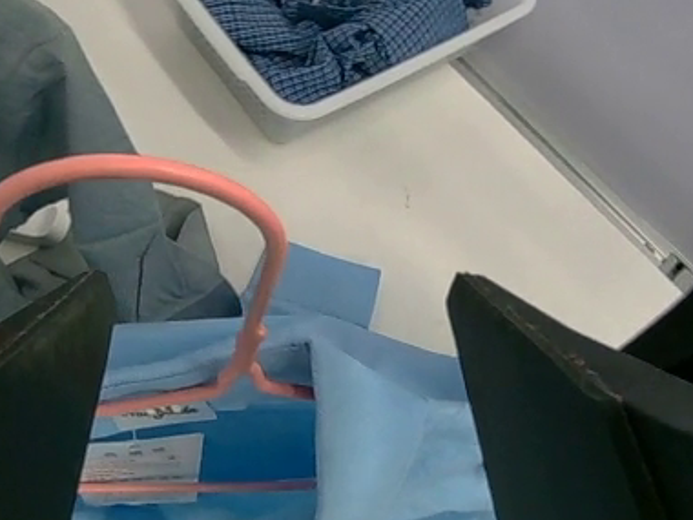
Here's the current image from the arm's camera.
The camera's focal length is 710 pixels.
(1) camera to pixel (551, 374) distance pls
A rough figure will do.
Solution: 10cm
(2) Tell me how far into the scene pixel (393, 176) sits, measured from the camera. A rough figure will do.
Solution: 72cm
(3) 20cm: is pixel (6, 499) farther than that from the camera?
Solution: no
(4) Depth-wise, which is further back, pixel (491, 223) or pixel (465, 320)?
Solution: pixel (491, 223)
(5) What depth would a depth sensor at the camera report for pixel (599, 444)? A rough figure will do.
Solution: 9cm
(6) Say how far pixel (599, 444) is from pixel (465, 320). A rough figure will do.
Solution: 6cm
